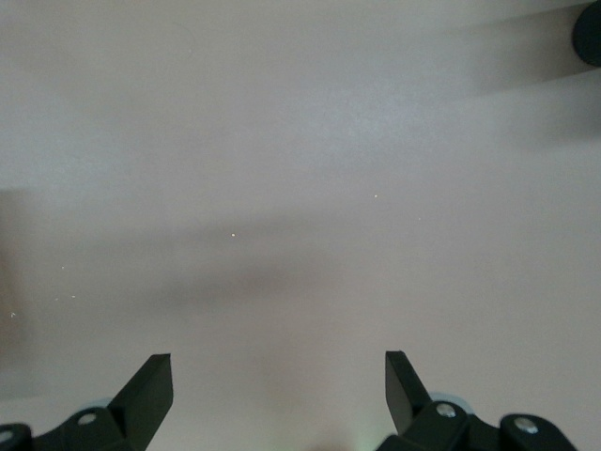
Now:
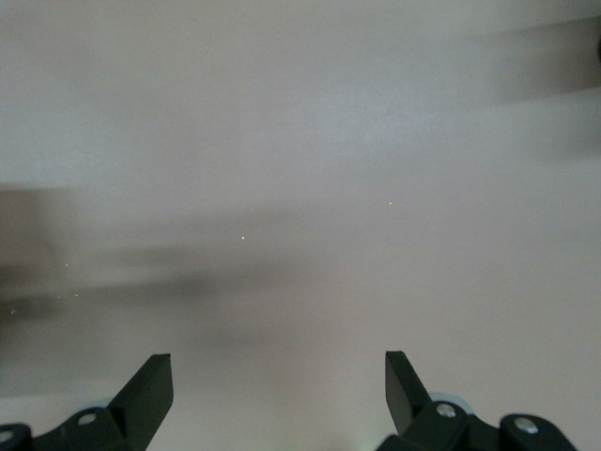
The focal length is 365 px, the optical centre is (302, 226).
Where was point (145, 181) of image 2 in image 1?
[135, 183]
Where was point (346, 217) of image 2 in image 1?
[332, 211]
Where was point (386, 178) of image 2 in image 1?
[370, 171]
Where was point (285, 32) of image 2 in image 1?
[267, 33]
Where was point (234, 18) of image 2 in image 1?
[216, 21]
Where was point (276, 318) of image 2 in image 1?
[269, 313]
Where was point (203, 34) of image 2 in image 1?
[187, 38]
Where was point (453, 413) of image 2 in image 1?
on the gripper
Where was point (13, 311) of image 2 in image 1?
[11, 315]
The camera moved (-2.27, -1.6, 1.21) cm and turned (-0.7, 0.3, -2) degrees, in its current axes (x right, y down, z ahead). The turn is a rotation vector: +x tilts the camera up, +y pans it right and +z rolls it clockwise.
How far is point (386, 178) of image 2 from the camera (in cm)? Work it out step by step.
Match in image 1: (370, 171)
Lens distortion: small
With the camera's turn undone = (370, 171) rotated by (0.7, -0.3, 2) degrees = (370, 169)
Disparity in x = 370 − 386 = -16 px
Pixels from centre = 370 − 302 = 68 px
Depth = (focal length × move right − pixels from centre × move ahead) ÷ disparity = (365 × (-2.27) − 68 × 1.21) ÷ (-16) = (-828.55 − 82.28) ÷ (-16) = -910.83 ÷ (-16) = 56.9 cm
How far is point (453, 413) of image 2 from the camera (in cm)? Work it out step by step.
Match in image 1: it moves with the camera, so can't triangulate
Depth by eye ≈ 10.4 cm
